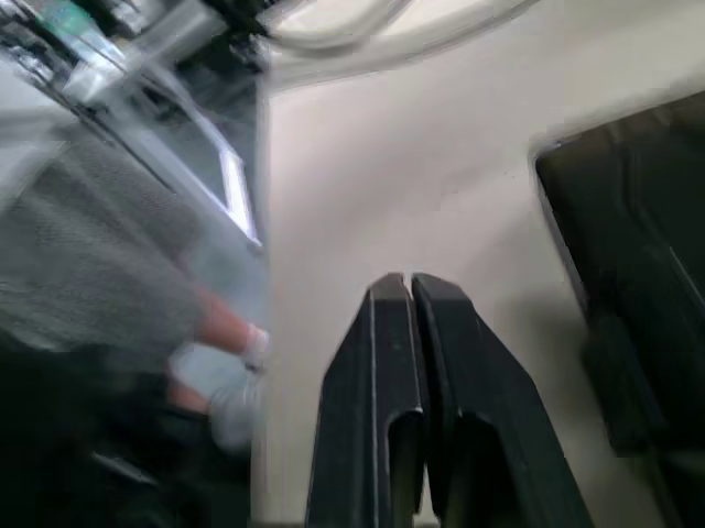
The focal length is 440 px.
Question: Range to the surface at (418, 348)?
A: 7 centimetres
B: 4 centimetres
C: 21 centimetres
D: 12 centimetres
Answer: A

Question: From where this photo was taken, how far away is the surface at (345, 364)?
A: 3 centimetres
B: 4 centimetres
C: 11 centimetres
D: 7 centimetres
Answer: D

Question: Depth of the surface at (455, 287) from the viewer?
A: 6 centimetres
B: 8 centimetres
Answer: B

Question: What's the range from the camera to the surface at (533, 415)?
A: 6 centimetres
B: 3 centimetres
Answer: A

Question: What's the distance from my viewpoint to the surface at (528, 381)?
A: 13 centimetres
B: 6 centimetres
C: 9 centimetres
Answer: B

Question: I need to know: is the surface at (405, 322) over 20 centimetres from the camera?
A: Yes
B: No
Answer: B

